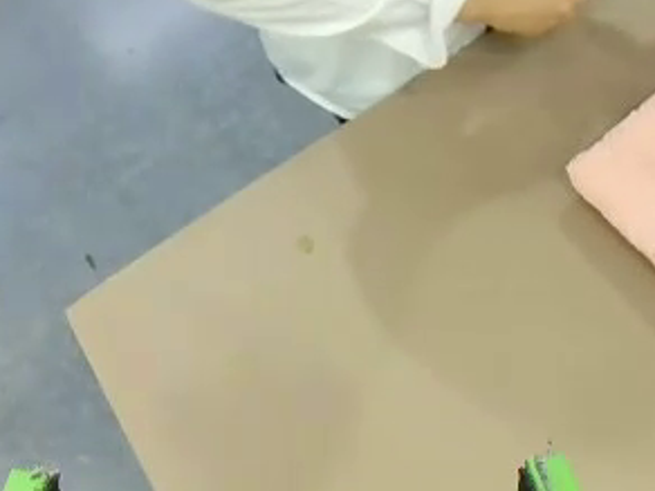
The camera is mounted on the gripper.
Q1. For this image, is the camera closer to the surface at (537, 292) or not, when compared with the surface at (81, 243)?
A1. Yes.

Q2. What's the additional depth of the surface at (115, 234) compared with the surface at (550, 290)?
A2. Around 1.18 metres.

Q3. If you stretched a string from the surface at (537, 292) straight to the surface at (117, 458), how long would it be?
A3. Around 1.21 metres.

Q4. How far does the surface at (30, 7) lie from the point of view of this shot?
A4. Around 2.41 metres.

Q5. Range to the surface at (117, 458)?
A5. Around 1.69 metres.

Q6. Give me the direct distance from the surface at (550, 386) to the surface at (550, 290).
A6. Around 0.10 metres.

Q7. Could you work out the distance between the surface at (115, 234) and the surface at (81, 243)?
A7. Around 0.09 metres.

Q8. Let me know the depth of the surface at (550, 386).
A8. Around 0.73 metres.

